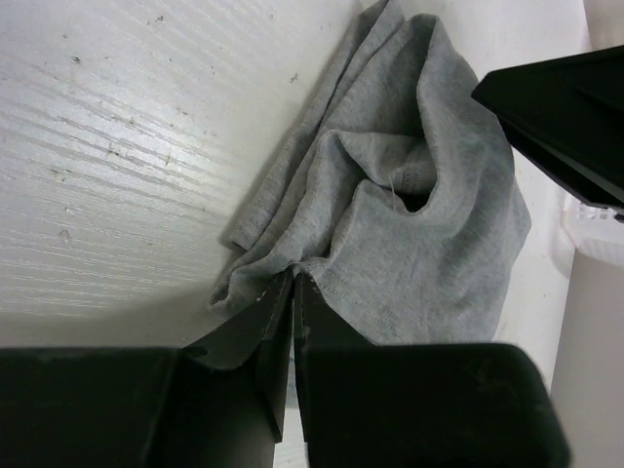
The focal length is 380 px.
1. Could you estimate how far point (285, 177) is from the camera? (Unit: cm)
About 14.9 centimetres
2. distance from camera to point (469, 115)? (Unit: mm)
About 188 millimetres
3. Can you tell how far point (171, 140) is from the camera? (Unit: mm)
About 118 millimetres
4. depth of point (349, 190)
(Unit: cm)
About 16.5 centimetres
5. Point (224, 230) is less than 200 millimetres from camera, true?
Yes
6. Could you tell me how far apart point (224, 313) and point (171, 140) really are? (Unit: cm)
About 6.1 centimetres
